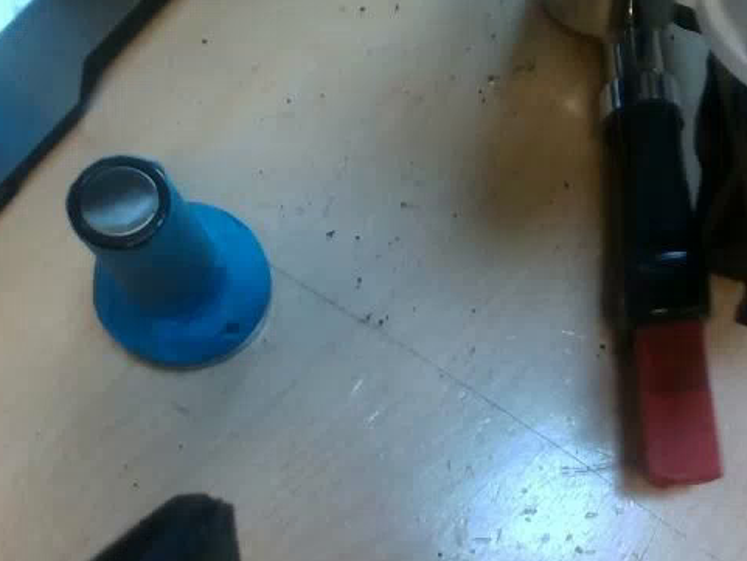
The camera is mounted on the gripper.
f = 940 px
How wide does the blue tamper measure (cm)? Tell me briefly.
For the blue tamper, the width is 4.7 centimeters.
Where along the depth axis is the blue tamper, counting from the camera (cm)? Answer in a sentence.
The z-distance from the camera to the blue tamper is 24.4 centimeters.
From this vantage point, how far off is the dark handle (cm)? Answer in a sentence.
From the look of it, the dark handle is 28.4 centimeters from the camera.
